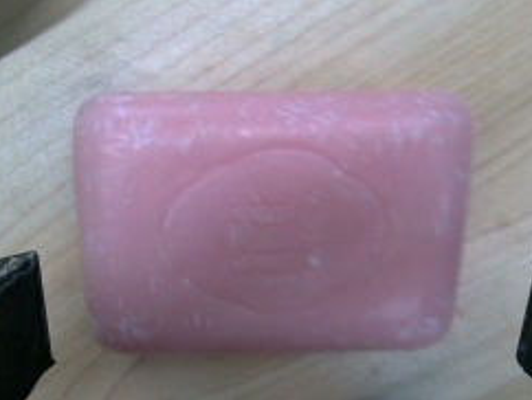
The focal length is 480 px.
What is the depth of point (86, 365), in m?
0.127
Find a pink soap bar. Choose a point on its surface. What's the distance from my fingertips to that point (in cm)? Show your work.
Where the fingertips would meet: at (273, 293), depth ≈ 11.4 cm
Pink soap bar: at (273, 203), depth ≈ 8.9 cm
Forward = object depth − fingertip depth = 8.9 − 11.4 = -2.5 cm
Right of the fingertips ≈ -0.2 cm
Down from the fingertips ≈ -1.8 cm
Straight-line distance = √(forward² + right² + down²) = √((-2.5)² + (-0.2)² + (-1.8)²) = 3.1 cm
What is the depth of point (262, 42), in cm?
11.0
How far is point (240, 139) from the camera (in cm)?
8.8
